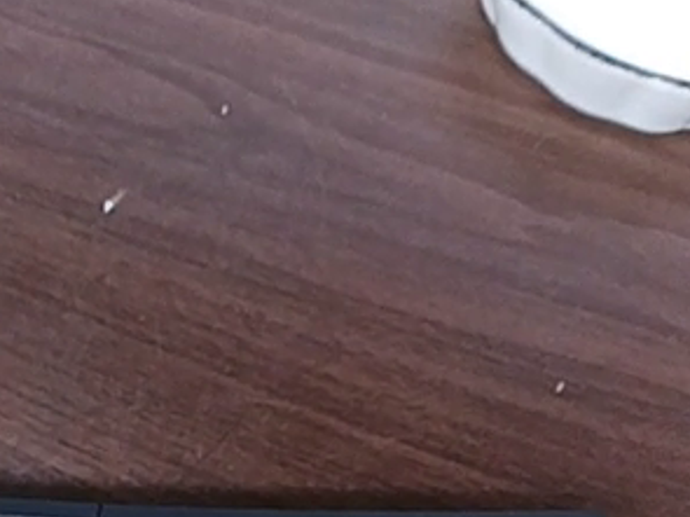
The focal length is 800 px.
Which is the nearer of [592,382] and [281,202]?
[592,382]

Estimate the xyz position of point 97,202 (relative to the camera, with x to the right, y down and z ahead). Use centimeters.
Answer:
(-8.4, -2.0, 26.4)

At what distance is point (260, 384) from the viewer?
0.237 metres

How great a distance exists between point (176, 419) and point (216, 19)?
0.518 feet

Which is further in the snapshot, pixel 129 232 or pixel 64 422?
pixel 129 232

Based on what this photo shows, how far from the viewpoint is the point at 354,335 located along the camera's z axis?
24.4cm

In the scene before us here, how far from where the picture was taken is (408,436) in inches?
9.08

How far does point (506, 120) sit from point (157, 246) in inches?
5.12

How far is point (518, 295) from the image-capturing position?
0.823 feet

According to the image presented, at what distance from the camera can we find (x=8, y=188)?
26.7 cm

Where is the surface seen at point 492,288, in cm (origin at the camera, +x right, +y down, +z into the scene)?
(4.7, 0.9, 25.2)

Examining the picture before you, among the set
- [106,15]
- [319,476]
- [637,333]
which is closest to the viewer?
[319,476]

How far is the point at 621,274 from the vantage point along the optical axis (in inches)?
10.05

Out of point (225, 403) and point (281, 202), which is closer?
point (225, 403)

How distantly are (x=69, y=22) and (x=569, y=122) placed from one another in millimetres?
198

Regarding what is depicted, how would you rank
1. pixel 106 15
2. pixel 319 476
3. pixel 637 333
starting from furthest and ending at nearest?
1. pixel 106 15
2. pixel 637 333
3. pixel 319 476

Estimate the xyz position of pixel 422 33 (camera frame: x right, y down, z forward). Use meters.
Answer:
(0.030, -0.086, 0.297)

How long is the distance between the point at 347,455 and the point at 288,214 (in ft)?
0.269

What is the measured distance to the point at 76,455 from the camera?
0.741 ft

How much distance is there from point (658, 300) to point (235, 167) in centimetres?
14.9

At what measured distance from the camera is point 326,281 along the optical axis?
25.2 cm

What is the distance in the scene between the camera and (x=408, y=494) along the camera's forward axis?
22.3 centimetres

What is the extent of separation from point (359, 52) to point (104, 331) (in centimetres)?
13.8
